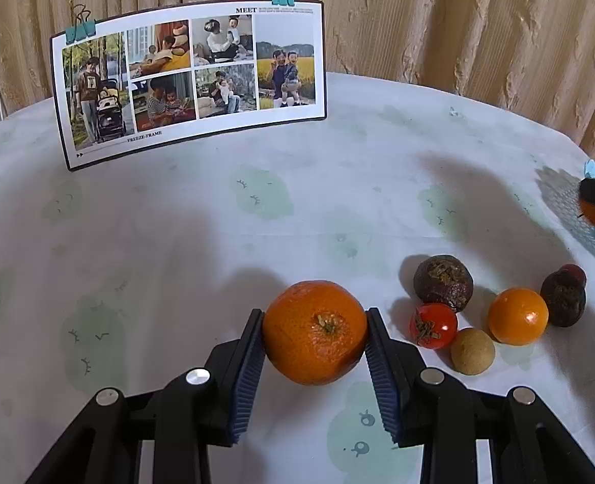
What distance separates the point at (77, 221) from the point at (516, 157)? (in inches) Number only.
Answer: 20.1
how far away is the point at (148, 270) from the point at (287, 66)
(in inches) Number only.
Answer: 9.9
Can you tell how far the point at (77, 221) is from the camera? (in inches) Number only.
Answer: 8.2
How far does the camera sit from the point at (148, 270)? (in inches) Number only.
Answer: 7.2
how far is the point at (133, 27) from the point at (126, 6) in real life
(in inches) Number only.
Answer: 12.8
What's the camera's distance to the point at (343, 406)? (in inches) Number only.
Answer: 5.4
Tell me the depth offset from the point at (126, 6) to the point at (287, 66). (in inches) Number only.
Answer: -3.4
